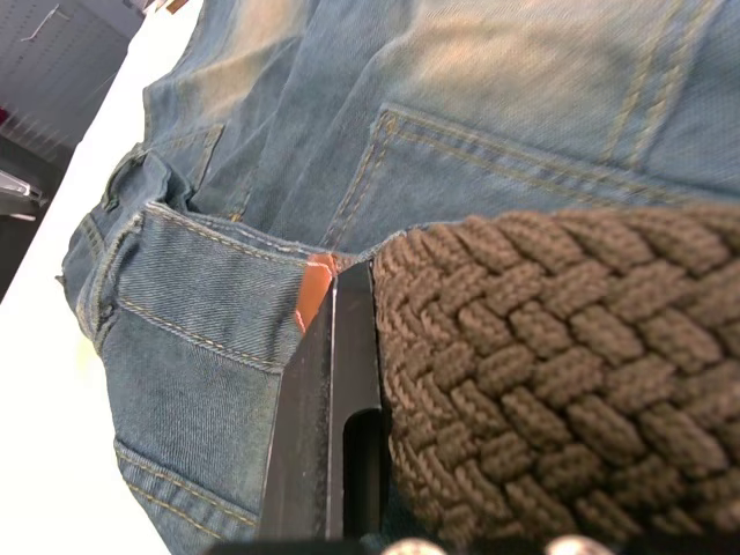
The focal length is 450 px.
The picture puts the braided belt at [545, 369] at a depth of 2.3 inches.
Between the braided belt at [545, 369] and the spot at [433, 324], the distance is 0.6 inches.
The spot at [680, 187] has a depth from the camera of 4.6 inches.
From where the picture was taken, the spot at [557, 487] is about 2.2 inches away.
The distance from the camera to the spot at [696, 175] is 4.6 inches.
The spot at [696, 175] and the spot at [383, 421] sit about 4.3 inches from each other.
